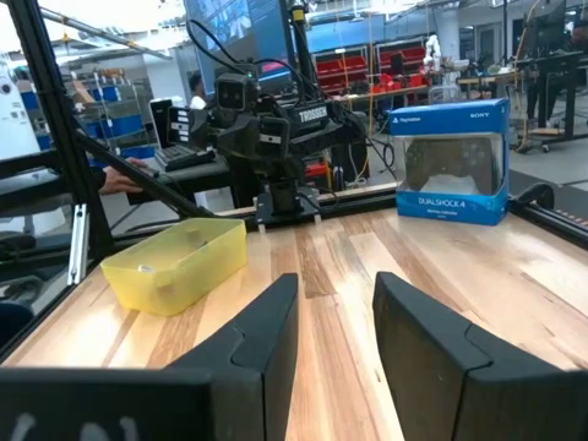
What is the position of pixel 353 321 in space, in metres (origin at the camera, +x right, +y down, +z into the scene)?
(0.063, 0.108, 0.420)

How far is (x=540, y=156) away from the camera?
390.0cm

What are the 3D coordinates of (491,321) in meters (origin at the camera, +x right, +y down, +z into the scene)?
(0.193, 0.099, 0.380)

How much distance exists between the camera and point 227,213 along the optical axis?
859mm

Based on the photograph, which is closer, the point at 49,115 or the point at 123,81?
the point at 49,115

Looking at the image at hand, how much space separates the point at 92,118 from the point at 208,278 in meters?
4.930

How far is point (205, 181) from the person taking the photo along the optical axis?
113.0 cm

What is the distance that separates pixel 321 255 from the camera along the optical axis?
23.44 inches

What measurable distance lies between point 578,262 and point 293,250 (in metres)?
0.379

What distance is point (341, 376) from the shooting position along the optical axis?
0.344 m

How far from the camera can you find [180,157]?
47.94 inches

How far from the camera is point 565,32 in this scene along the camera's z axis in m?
4.122

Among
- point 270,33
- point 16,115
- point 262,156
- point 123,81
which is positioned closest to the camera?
point 262,156

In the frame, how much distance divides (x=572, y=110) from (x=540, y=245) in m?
4.667

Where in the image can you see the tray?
[178,262]

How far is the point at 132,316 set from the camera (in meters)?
0.508

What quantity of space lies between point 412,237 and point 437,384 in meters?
0.563
